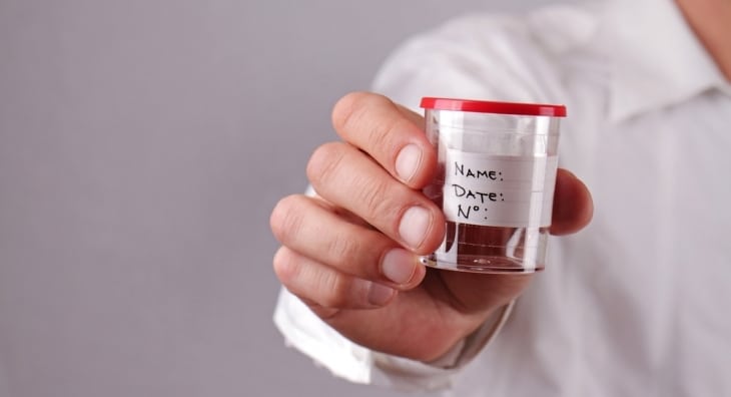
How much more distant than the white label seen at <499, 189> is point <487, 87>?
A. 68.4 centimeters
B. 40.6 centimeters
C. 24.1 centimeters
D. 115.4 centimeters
C. 24.1 centimeters
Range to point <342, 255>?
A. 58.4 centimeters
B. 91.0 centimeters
A. 58.4 centimeters
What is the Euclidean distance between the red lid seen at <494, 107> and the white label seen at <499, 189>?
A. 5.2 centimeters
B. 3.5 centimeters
B. 3.5 centimeters
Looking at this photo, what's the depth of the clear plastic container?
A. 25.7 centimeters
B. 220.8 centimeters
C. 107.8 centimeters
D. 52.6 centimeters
D. 52.6 centimeters
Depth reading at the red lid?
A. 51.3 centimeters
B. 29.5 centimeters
A. 51.3 centimeters
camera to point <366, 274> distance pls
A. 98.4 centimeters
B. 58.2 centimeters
B. 58.2 centimeters
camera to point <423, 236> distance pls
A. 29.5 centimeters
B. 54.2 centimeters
B. 54.2 centimeters
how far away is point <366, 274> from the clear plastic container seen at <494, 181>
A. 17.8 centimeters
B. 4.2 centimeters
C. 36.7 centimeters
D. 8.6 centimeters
D. 8.6 centimeters
